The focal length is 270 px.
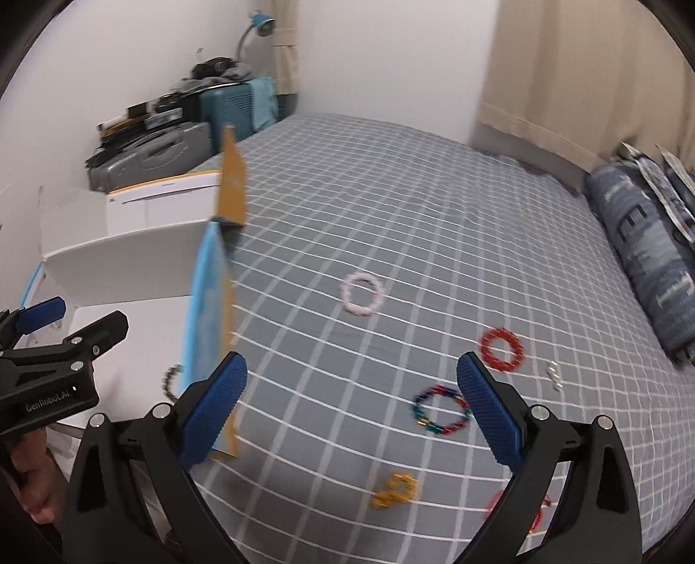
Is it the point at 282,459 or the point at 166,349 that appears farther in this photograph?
the point at 166,349

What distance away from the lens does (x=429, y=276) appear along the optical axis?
43.3cm

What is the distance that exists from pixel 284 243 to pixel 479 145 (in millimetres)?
986

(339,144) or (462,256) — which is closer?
(462,256)

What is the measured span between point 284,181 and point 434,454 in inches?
26.26

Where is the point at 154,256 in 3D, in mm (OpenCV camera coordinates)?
(-255, -34, 270)

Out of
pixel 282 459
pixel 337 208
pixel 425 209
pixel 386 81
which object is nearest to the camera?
pixel 282 459

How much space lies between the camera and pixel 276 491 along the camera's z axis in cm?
18.6

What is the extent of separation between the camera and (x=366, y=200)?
61.5 cm

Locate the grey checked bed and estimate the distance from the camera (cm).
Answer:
[413, 226], 54.9 cm

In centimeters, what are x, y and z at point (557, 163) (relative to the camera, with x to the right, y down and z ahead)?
(89.5, -53.1, 84.5)

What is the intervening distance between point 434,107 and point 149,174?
3.591ft

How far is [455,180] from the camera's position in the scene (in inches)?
30.75

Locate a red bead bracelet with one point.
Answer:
(501, 349)

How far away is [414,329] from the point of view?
34.6 centimetres

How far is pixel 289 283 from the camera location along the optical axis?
379 millimetres

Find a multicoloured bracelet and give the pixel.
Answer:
(441, 415)

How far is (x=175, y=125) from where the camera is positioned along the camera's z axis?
665mm

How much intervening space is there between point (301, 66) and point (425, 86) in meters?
0.583

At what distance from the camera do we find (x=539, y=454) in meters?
0.046

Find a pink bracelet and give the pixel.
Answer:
(363, 294)
